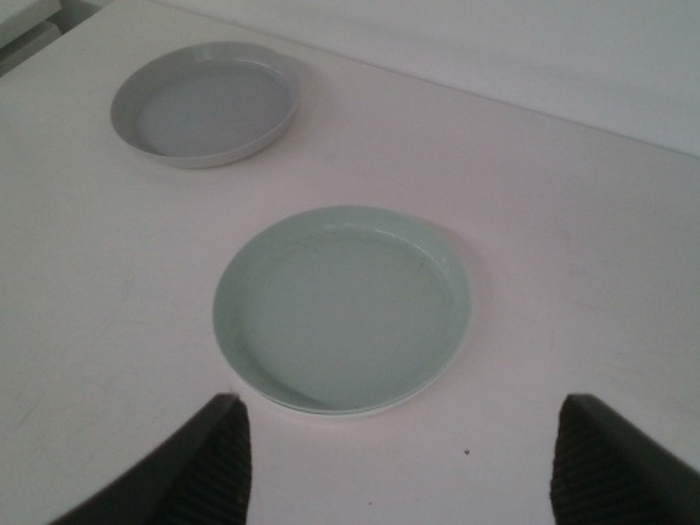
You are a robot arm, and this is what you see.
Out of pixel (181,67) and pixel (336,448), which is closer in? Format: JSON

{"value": "pixel (336,448)"}

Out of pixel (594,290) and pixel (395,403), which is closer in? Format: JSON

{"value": "pixel (395,403)"}

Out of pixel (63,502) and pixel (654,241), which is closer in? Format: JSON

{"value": "pixel (63,502)"}

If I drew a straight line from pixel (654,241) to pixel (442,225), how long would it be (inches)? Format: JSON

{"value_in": 6.7}

